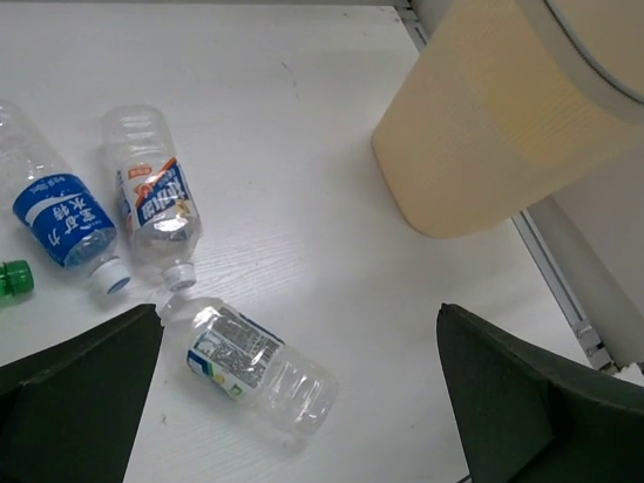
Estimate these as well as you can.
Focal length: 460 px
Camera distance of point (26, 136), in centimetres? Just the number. 47.2
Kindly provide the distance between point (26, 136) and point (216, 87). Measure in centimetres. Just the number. 23.0
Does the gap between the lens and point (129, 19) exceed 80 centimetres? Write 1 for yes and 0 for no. 0
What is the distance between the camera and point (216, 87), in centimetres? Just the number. 59.8
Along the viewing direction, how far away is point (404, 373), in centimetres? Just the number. 52.5
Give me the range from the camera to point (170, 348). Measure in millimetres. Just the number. 440
